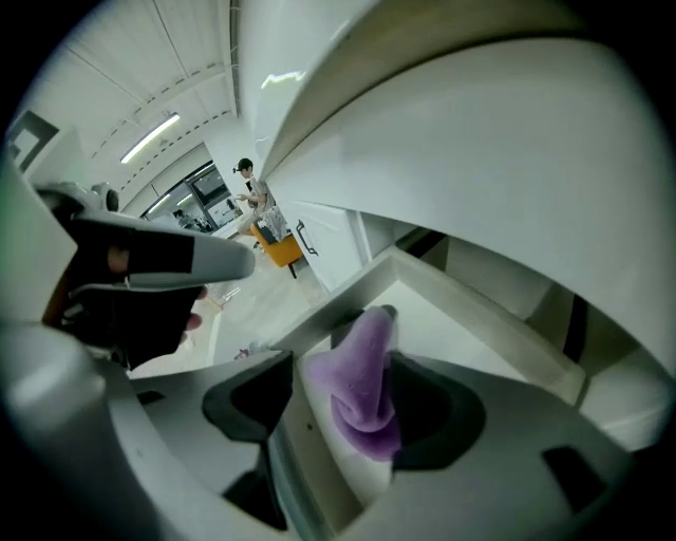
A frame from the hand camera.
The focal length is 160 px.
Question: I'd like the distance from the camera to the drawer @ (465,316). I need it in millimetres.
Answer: about 145mm

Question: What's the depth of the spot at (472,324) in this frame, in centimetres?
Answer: about 13.9cm

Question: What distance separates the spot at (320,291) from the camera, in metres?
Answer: about 1.076m

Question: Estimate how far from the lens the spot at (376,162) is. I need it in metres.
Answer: about 0.095m

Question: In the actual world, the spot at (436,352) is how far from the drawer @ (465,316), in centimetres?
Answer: about 5.2cm

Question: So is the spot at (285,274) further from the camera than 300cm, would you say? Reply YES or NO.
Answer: NO

